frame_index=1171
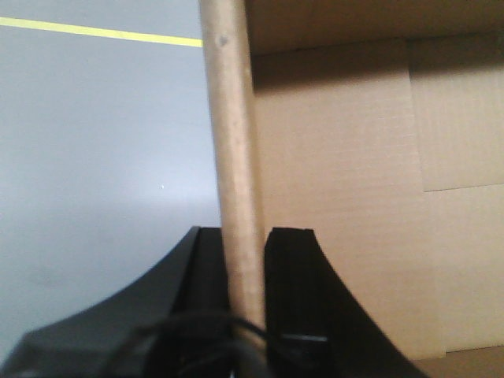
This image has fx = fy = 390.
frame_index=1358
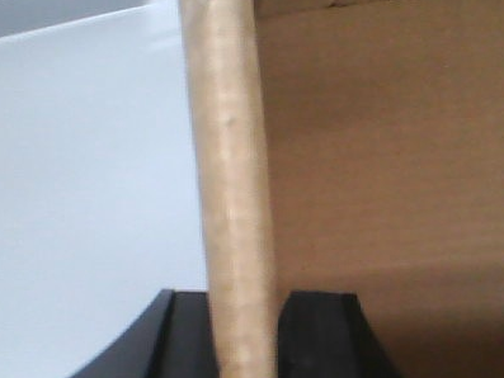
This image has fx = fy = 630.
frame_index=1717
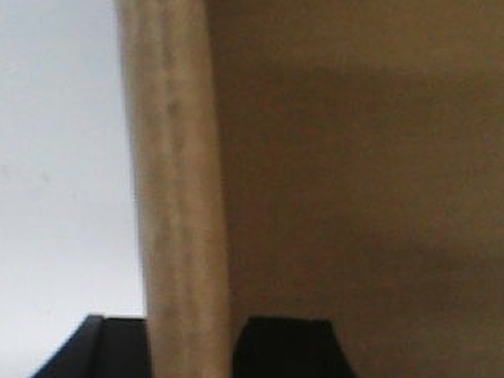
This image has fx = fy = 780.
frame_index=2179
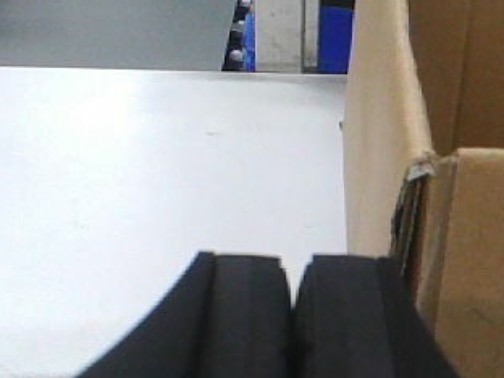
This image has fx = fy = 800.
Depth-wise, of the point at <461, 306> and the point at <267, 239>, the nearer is the point at <461, 306>.
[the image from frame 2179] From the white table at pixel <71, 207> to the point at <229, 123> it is 17 centimetres.
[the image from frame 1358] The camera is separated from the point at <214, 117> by 9 centimetres.
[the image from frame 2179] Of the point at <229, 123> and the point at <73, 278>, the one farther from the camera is the point at <229, 123>.
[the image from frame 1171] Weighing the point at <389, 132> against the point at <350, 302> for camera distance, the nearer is the point at <350, 302>.
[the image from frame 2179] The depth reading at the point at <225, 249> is 56 centimetres.
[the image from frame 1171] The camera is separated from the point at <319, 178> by 30 centimetres.
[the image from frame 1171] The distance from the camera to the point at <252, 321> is 8 centimetres.
